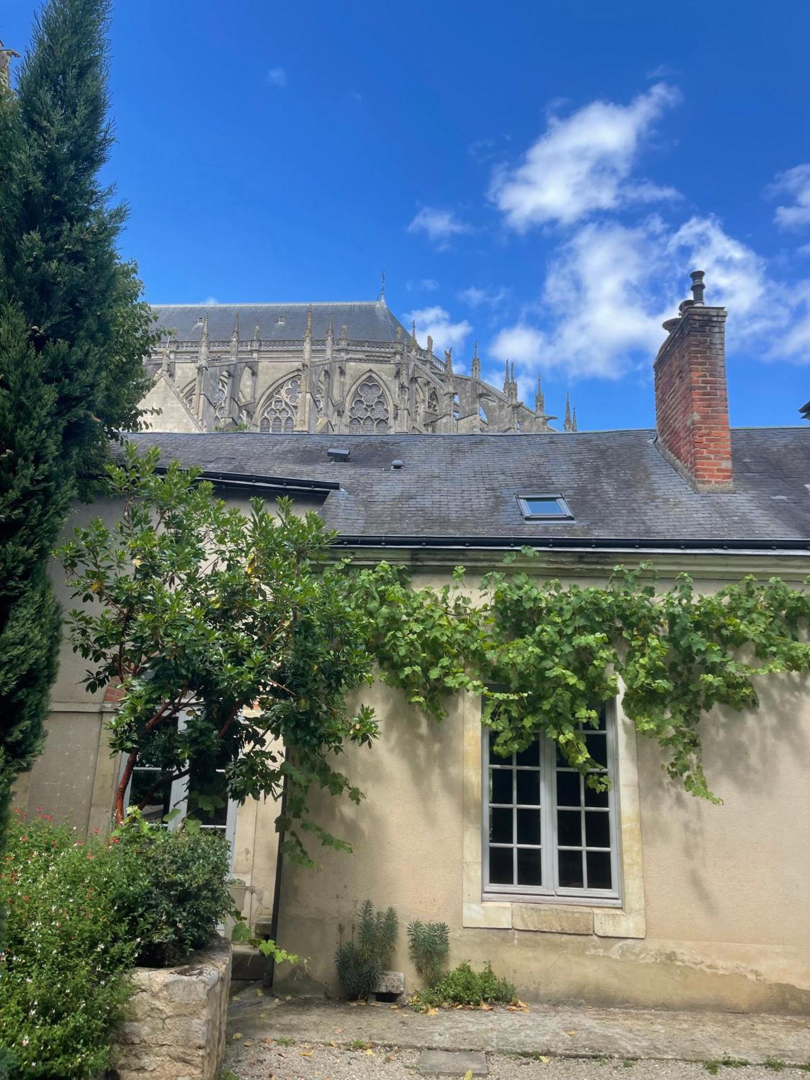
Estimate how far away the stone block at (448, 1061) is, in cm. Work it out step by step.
Endpoints: (419, 1062), (487, 1065)
True size ~ 39.0 cm
Apparent size = sqrt((487 - 419)**2 + (1065 - 1062)**2) = 68 px
Focal length ~ 730 px
Distance = focal length * true size / apparent size = 730 * 39.0 / 68 = 418.7 cm
